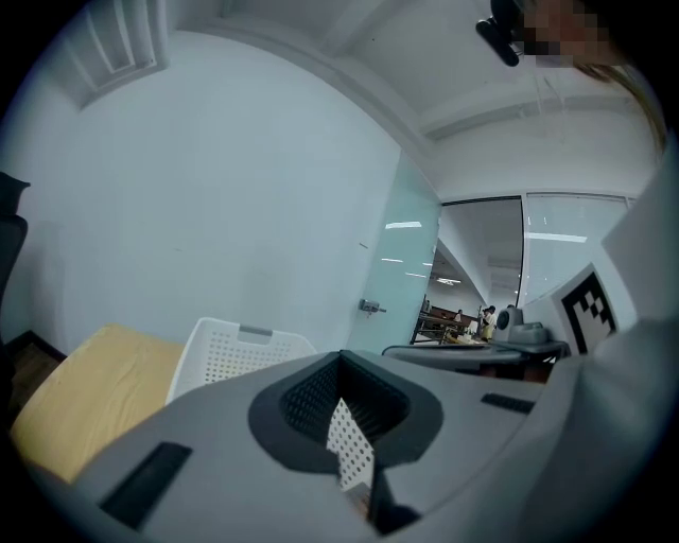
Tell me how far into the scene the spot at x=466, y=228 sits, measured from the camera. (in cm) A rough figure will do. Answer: The spot at x=466, y=228 sits about 265 cm away.
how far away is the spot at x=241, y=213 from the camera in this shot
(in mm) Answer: I'd estimate 704 mm.
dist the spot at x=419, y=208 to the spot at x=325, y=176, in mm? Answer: Just about 982 mm.
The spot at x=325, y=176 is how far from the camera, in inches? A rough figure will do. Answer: That's 36 in.
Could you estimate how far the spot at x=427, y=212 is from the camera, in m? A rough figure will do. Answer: It's roughly 1.48 m from the lens.
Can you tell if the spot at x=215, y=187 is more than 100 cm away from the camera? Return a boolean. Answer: False
